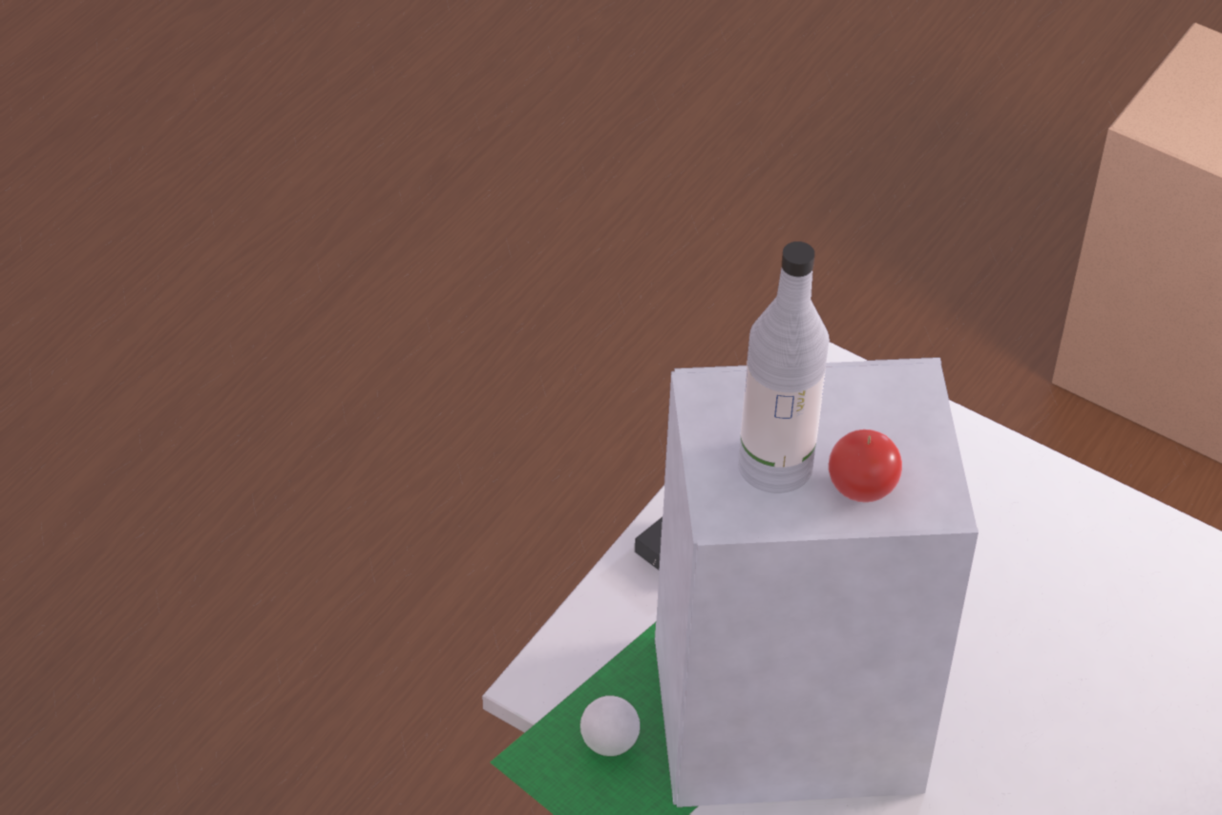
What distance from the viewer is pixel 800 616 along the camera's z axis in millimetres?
2664

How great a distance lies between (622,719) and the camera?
114.63 inches

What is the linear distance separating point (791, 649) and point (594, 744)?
32.3 centimetres

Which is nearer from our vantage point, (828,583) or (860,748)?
(828,583)

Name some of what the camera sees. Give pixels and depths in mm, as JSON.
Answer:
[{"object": "bottle", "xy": [784, 382], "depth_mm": 2489}]

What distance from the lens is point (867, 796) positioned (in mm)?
2924

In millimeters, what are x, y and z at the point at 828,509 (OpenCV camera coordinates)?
(216, 101, 2599)

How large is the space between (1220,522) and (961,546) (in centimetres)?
185.3

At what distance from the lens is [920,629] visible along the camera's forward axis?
8.846 ft

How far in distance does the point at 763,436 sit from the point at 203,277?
7.495ft

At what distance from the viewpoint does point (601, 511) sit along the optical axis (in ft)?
14.141

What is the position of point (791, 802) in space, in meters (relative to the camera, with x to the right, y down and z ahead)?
(0.202, 0.441, 2.918)

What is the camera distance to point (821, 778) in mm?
2889

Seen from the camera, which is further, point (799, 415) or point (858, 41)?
point (858, 41)

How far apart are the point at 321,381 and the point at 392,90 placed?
0.761 m

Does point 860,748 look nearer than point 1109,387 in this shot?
Yes

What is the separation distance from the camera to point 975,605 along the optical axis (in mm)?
3110

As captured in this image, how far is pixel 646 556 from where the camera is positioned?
10.284ft
